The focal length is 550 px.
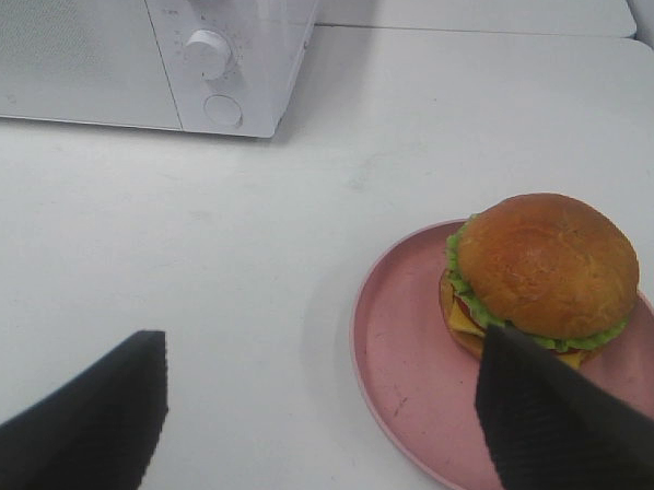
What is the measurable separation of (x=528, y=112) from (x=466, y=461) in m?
0.38

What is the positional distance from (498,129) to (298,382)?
337mm

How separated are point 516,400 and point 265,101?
43.7 cm

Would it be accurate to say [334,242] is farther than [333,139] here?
No

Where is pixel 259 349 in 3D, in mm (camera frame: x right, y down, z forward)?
(-50, 77, 404)

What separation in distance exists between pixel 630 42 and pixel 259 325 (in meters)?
0.57

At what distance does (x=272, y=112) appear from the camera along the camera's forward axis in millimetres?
515

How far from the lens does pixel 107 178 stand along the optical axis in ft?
1.72

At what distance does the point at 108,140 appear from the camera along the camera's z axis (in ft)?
1.84

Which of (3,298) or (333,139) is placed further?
(333,139)

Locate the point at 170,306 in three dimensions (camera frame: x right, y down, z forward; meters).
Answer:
(-0.123, 0.048, 0.430)

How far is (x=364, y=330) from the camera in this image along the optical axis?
0.40 m

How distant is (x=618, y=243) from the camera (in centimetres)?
33.0

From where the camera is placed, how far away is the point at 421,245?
43.6 cm

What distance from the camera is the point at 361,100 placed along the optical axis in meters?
0.59

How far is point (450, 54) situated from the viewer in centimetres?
64.9

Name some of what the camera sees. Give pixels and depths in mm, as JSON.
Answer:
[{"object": "burger", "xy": [544, 265], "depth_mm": 324}, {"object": "pink plate", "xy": [405, 362], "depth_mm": 388}]

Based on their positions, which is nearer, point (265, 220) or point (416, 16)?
point (265, 220)
